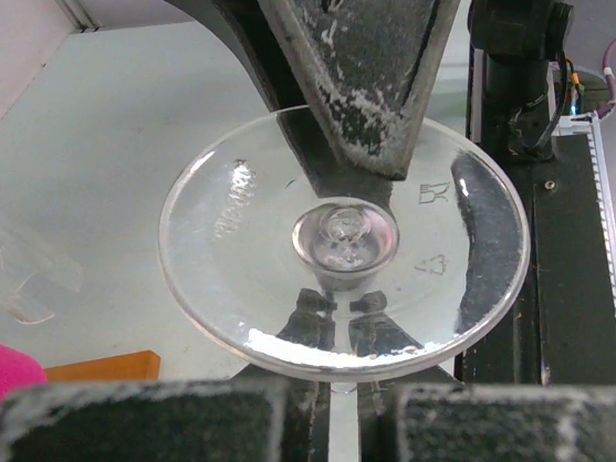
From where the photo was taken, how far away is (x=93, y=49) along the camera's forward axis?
84.9 cm

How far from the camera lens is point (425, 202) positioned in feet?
0.309

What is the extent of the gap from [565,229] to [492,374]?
0.497ft

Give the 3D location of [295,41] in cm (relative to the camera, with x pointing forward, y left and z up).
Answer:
(8.8, 0.2, 3.5)

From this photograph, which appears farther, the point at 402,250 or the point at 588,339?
the point at 588,339

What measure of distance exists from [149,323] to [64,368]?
81 mm

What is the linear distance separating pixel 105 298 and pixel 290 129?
46.6cm

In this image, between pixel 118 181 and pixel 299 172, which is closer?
pixel 299 172

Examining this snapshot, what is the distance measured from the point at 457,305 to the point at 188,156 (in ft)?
1.876

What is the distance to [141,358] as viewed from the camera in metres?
0.438

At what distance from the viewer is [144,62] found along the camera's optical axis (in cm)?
77.7

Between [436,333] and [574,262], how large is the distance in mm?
378

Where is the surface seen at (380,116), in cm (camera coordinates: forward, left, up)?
(8.7, -1.4, 2.1)

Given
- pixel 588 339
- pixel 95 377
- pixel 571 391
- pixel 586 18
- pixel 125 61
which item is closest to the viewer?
pixel 571 391

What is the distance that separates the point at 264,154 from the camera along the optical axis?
0.102 metres

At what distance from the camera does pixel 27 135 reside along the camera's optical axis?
74.3 centimetres

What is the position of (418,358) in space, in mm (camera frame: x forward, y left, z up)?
(69, -16, -19)

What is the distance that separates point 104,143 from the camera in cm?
67.8

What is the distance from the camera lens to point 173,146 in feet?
2.074

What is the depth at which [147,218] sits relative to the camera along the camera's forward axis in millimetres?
568

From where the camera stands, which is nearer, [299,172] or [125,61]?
[299,172]

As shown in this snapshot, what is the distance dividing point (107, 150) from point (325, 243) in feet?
2.123

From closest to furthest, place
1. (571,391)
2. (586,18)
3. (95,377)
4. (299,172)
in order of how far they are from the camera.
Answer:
(571,391) → (299,172) → (95,377) → (586,18)
